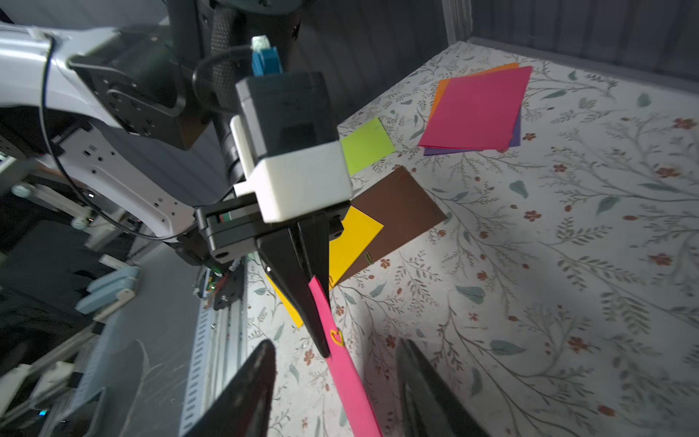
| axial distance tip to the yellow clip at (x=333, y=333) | 0.04 metres. |
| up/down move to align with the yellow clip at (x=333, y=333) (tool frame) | Down by 0.04 metres. |
